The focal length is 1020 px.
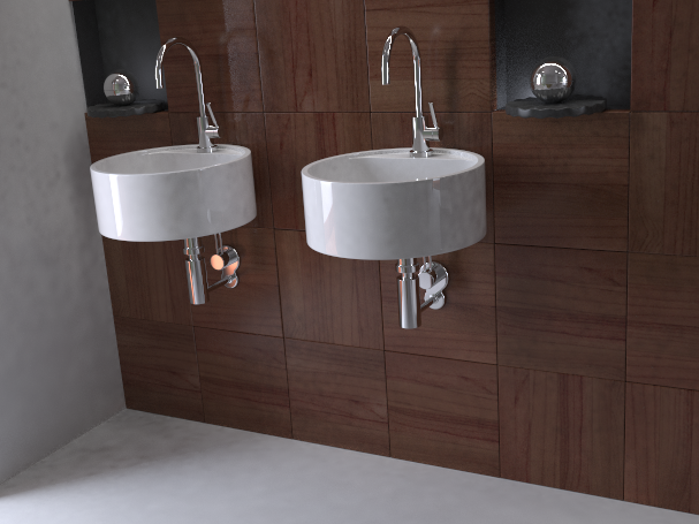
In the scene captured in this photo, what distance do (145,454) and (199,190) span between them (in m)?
0.90

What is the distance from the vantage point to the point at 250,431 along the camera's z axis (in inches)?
119

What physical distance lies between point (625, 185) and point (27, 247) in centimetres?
161

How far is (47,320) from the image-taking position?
2920 millimetres

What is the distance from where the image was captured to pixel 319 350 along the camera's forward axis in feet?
9.29

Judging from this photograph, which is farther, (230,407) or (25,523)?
(230,407)

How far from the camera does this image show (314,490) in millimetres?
2670

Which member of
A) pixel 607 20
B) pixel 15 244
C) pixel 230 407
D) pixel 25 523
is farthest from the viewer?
pixel 230 407

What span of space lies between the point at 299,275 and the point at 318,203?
0.58 m

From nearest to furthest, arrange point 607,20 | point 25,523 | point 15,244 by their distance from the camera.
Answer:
point 607,20, point 25,523, point 15,244

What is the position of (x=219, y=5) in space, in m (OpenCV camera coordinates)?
(-0.34, -0.67, 2.68)

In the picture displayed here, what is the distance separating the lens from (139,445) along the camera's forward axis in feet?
9.82

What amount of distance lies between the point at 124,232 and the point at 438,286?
2.60 feet

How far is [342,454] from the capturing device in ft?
9.38

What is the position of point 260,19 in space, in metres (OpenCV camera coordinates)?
(-0.23, -0.62, 2.63)

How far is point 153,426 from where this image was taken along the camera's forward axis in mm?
3113

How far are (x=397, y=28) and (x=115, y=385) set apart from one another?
5.06 ft

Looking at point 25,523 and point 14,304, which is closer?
point 25,523

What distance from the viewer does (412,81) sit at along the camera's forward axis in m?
2.48

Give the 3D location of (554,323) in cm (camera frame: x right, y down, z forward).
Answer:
(49, 15, 248)

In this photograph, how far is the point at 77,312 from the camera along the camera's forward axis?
303 centimetres

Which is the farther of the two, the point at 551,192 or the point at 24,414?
the point at 24,414

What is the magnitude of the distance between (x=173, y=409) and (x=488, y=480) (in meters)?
1.04
